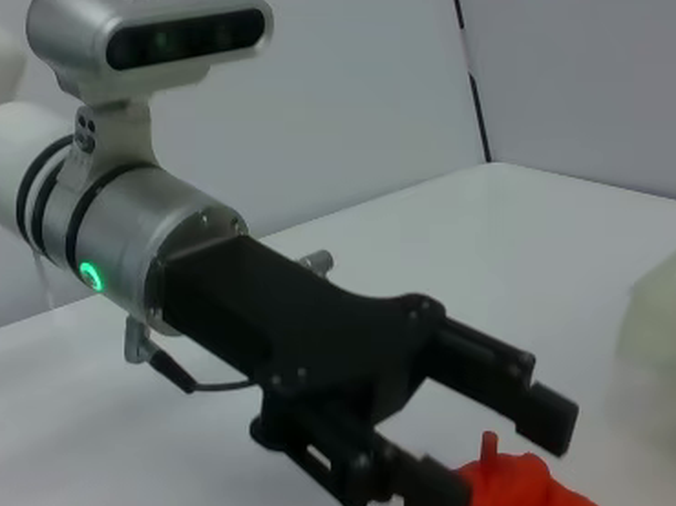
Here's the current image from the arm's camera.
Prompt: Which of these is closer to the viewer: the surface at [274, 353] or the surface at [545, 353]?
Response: surface at [274, 353]

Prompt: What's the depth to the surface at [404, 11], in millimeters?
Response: 930

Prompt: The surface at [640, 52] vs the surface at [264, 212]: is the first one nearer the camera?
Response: yes

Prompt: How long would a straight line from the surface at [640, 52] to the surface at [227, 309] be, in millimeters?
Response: 472

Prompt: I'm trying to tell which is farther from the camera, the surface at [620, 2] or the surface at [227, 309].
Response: surface at [620, 2]

